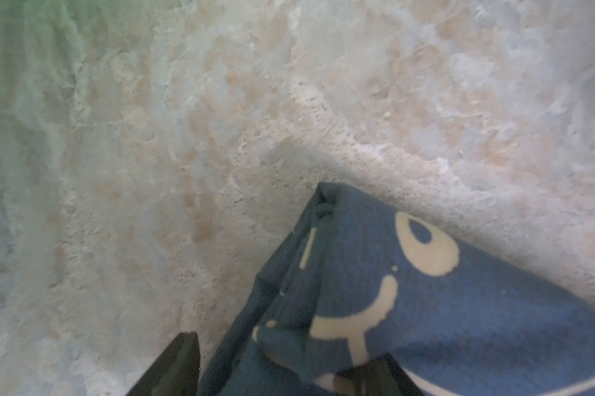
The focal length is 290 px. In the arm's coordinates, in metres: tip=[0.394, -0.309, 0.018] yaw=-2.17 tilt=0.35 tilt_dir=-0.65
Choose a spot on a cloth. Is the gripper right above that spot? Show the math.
Cloth: at (370, 286)
Going straight down, the gripper lands at: (281, 334)
Offset right in the picture ≈ 0.024 m
Offset up in the picture ≈ 0.024 m
Picture right, in the arm's axes = (cos(yaw), sin(yaw)) = (cos(-2.17), sin(-2.17)) = (-0.564, -0.826)
Picture up, in the arm's axes = (-sin(yaw), cos(yaw)) = (0.826, -0.564)
Move = offset right × picture right + offset up × picture up = 0.024 × (-0.564, -0.826) + 0.024 × (0.826, -0.564) = (0.006, -0.033) m
Target = tip + move = (0.394, -0.309) + (0.006, -0.033) = (0.400, -0.342) m
Length of the move = √(0.006² + (-0.033)²) = 0.034 m
Lined up (within 0.02 m)? 0.034 ≥ 0.02, so no
